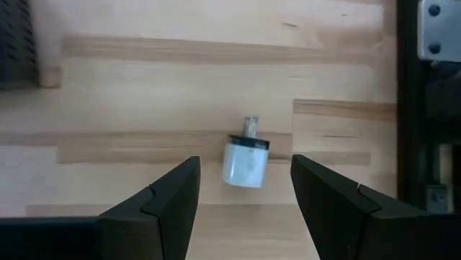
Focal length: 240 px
**Is the black basket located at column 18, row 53 within a radius of 10 inches around the gripper fingertips?
A. Yes
B. No**
A

**Distance, please: fingertips to the white charger block.
A. 2.0 inches
B. 0.8 inches
C. 1.3 inches**
A

